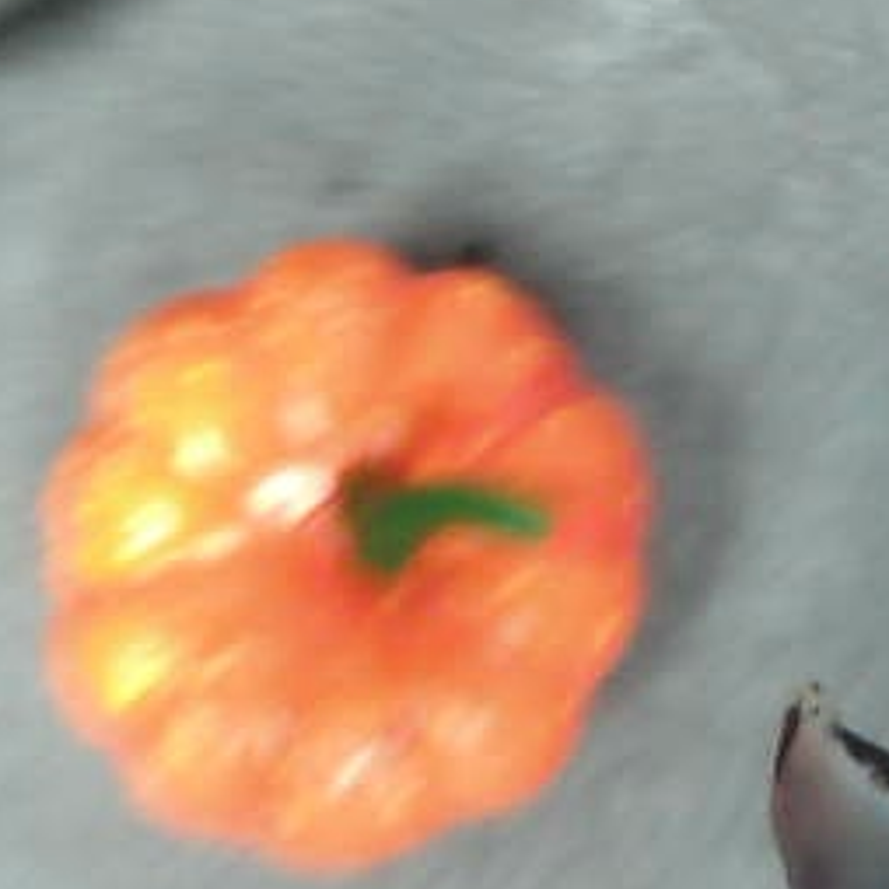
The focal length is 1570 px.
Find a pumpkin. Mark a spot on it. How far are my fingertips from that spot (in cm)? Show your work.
Where the fingertips would meet: at (229, 747), depth ≈ 13.4 cm
Pumpkin: at (344, 547), depth ≈ 19.4 cm
Ahead = object depth - fingertip depth = 19.4 - 13.4 = 6.0 cm
Right of the fingertips ≈ 1.4 cm
Down from the fingertips ≈ -1.3 cm
Total distance = √(ahead² + right² + down²) = √(6.0² + 1.4² + (-1.3)²) = 6.3 cm
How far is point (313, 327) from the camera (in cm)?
20.0
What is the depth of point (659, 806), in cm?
23.3
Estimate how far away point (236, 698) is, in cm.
19.3
